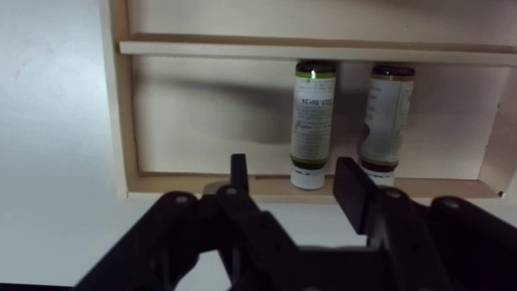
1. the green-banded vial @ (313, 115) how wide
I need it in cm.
~2.4 centimeters
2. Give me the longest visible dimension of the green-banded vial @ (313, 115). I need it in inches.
~3.2 inches
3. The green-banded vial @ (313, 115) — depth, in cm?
~19.5 centimeters
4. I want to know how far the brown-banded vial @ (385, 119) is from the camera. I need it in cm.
~19.8 centimeters
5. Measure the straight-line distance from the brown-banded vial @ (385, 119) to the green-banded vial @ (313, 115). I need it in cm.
~4.4 centimeters
